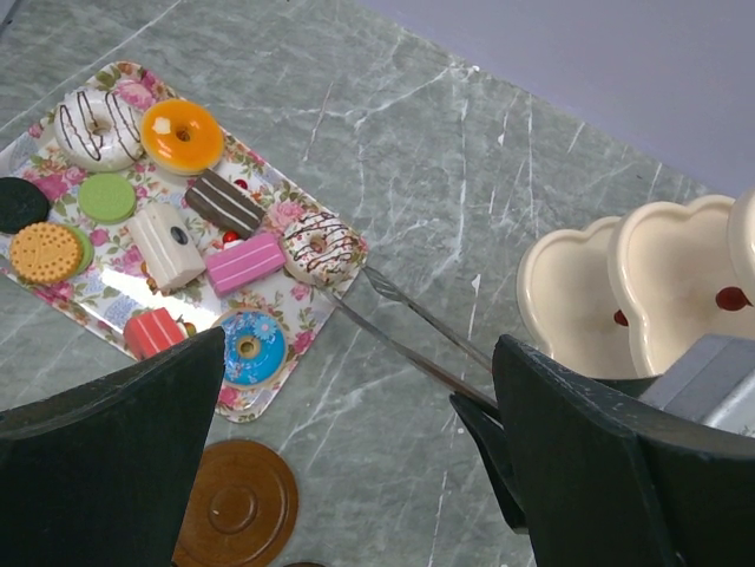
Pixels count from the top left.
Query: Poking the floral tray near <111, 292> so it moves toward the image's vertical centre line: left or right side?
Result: left
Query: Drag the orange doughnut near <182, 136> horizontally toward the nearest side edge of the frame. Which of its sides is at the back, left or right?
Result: right
